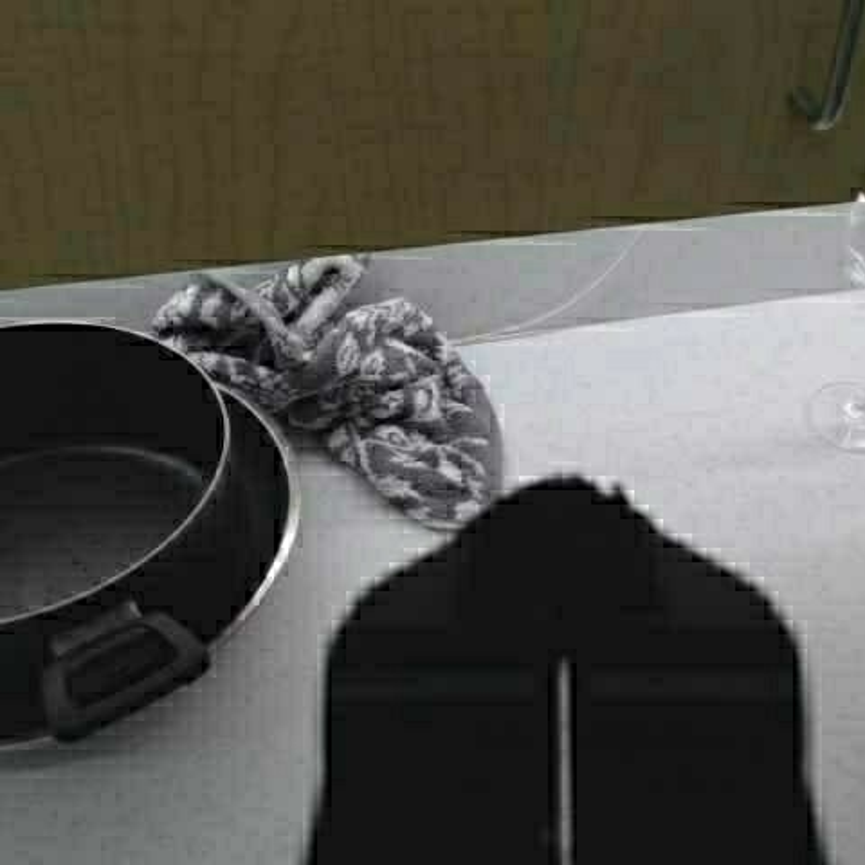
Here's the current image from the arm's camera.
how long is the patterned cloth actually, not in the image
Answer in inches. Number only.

7.9

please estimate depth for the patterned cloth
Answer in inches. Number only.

30.2

